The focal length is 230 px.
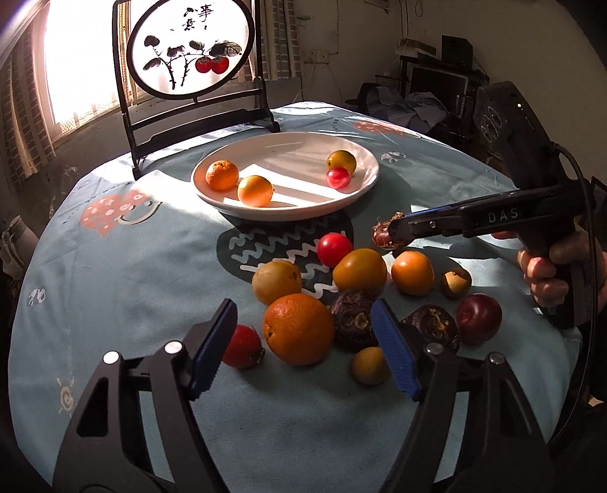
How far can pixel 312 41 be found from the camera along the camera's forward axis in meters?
0.97

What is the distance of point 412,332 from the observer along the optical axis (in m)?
0.08

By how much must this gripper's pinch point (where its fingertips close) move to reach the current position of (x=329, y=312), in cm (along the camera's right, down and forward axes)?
(1.6, 0.8, 0.6)

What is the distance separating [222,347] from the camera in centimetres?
8.8

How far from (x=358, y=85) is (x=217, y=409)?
168.1 centimetres

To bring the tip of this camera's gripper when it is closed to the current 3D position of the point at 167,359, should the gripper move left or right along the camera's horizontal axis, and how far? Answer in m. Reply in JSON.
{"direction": "left", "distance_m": 0.046}

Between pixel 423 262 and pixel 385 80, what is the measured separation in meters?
1.61

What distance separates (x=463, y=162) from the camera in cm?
38.9

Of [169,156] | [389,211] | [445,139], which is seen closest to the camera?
[389,211]

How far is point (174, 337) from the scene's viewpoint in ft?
0.51

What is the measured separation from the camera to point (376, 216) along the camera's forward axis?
260 mm

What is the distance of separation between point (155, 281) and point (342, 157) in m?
0.27

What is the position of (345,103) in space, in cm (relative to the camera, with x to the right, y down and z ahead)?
(27.2, -88.5, 128.6)

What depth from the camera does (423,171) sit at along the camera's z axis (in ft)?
1.11

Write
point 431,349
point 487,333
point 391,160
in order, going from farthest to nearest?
point 391,160
point 487,333
point 431,349

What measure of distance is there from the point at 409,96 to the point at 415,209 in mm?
1332

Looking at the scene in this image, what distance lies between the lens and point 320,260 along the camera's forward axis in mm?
207

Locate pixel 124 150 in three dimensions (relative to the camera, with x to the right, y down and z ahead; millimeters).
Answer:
(-848, -436, 803)

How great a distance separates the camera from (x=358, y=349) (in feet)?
0.46

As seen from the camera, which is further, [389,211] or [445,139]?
[445,139]

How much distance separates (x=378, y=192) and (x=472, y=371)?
0.27 metres

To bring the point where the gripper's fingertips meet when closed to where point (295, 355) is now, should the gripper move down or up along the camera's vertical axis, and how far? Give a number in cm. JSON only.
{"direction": "down", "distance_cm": 3.2}

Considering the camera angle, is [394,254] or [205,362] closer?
[205,362]

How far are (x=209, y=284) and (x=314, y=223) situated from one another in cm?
12.7

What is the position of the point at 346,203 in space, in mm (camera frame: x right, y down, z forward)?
(44, -40, 234)

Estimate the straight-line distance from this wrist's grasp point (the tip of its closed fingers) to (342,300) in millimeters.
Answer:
38

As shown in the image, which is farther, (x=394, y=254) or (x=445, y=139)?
(x=445, y=139)
